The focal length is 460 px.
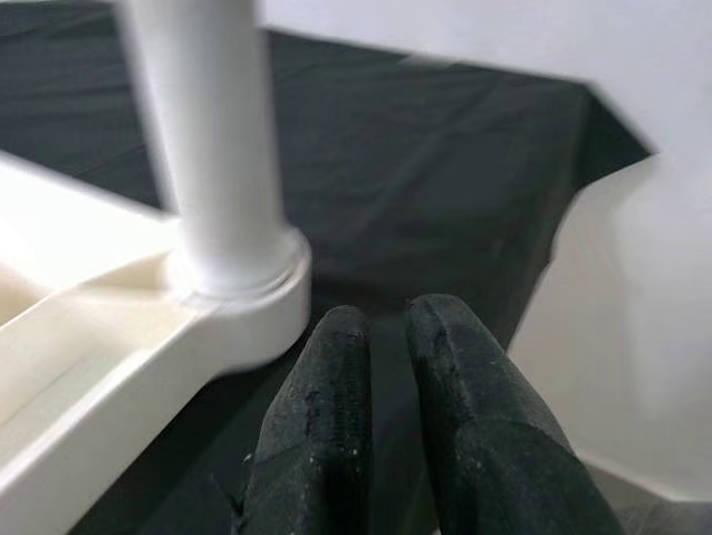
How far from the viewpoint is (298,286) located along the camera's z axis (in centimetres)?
19.6

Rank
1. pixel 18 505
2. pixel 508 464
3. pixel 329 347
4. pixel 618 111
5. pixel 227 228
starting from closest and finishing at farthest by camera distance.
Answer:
1. pixel 508 464
2. pixel 329 347
3. pixel 18 505
4. pixel 227 228
5. pixel 618 111

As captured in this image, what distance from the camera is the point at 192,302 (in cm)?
17.4

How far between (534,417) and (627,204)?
57.5 cm

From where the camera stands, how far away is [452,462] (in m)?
0.062

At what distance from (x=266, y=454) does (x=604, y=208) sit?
59.3 cm

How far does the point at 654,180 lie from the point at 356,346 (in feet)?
1.844

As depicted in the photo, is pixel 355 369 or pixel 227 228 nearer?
pixel 355 369

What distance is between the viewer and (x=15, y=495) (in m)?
0.119

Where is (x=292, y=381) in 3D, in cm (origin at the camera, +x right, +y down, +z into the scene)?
(-1.0, 1.9, 7.4)

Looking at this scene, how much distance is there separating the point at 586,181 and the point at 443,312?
0.525 m

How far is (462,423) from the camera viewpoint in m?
0.061

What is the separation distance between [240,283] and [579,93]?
44.3cm

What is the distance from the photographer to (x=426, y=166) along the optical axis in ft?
1.176

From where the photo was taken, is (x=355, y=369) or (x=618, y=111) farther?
(x=618, y=111)

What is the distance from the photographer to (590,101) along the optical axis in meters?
0.480

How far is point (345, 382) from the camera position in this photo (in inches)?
2.78

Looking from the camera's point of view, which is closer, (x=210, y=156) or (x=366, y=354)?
(x=366, y=354)

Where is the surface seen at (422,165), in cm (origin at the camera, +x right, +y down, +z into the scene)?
(5.3, -7.9, 35.8)

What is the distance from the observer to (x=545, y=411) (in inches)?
2.46

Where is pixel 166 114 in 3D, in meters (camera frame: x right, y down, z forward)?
(-0.063, -0.051, 0.152)

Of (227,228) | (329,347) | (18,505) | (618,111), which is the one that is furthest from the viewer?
(618,111)

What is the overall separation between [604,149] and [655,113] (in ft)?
0.190
